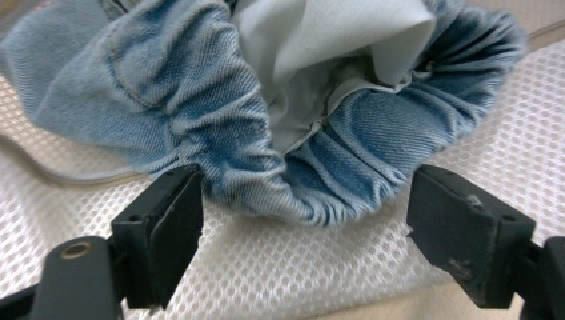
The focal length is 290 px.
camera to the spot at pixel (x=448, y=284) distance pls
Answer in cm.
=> 10.8 centimetres
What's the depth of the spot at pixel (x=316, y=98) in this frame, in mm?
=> 108 millimetres
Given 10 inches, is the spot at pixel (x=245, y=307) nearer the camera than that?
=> yes
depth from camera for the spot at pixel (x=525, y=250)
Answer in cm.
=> 6.2 centimetres
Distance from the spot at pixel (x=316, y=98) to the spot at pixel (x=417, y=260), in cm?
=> 7.4 centimetres
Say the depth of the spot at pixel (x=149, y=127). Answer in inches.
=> 3.7 inches
